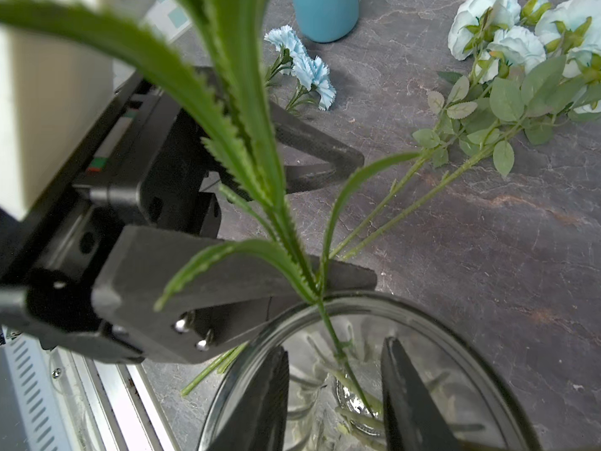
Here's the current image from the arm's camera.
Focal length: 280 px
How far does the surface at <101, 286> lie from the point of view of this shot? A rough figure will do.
76 millimeters.

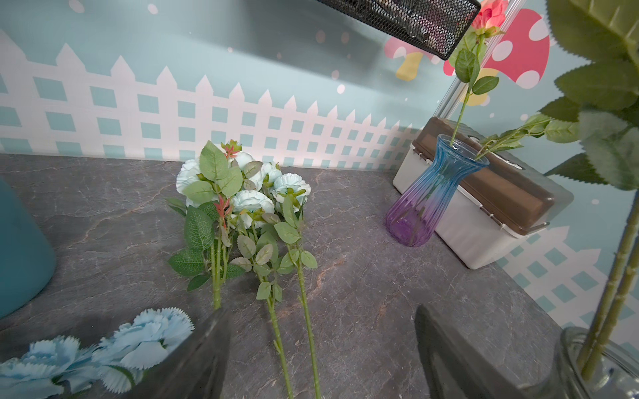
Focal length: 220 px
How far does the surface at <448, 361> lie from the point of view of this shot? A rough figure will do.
71 millimeters.

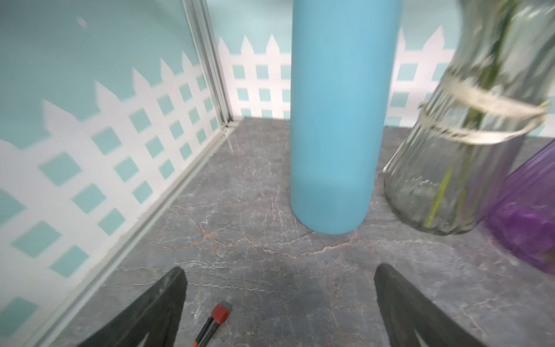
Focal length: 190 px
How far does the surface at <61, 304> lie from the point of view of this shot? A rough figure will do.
221 millimeters.

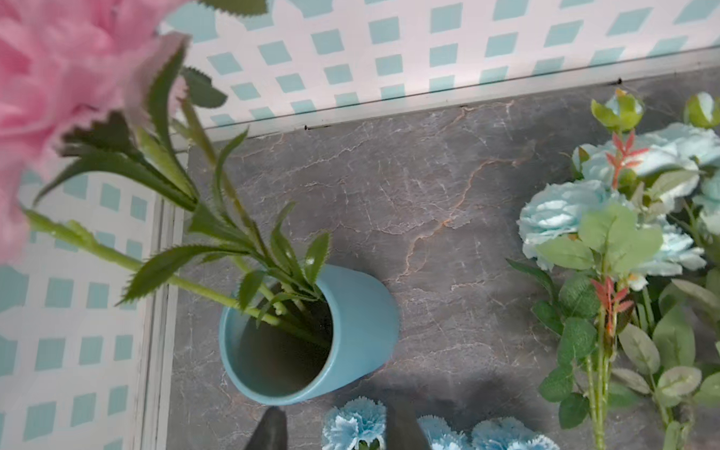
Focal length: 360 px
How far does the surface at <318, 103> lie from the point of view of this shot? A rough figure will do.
472 millimeters.

